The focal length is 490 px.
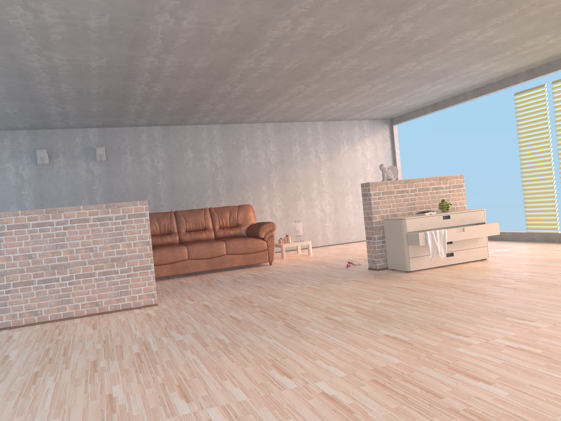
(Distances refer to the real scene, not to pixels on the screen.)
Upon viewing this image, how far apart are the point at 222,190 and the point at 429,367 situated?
6.79 m

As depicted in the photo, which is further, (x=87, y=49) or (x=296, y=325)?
(x=87, y=49)

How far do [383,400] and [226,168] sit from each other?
23.5ft

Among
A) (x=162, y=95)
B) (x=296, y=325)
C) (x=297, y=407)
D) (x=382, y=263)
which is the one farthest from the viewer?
(x=162, y=95)

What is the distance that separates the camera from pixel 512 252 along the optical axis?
20.5ft

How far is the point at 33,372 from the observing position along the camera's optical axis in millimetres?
2985

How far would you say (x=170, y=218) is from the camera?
24.8ft

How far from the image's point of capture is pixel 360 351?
2.78 meters

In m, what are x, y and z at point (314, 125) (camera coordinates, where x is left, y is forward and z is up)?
(-0.66, 9.57, 1.67)

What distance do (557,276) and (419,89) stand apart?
3.96 meters

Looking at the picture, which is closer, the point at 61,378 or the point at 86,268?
the point at 61,378

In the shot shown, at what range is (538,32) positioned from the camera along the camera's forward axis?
17.2 ft

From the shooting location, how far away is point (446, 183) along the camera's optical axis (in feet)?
20.2

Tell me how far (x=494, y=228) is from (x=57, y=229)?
4.67 meters

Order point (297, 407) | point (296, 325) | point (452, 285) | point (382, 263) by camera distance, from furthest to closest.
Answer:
point (382, 263) > point (452, 285) > point (296, 325) > point (297, 407)

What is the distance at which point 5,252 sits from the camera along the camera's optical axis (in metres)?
4.40

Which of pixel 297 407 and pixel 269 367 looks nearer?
pixel 297 407

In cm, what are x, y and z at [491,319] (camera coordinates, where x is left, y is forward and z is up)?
(-138, 318, -72)

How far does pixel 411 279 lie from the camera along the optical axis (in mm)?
4955

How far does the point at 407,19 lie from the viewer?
4466 mm

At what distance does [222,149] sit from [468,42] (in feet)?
15.7

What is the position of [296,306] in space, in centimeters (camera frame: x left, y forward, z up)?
(-13, 418, -83)

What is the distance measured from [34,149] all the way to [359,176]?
5951 millimetres
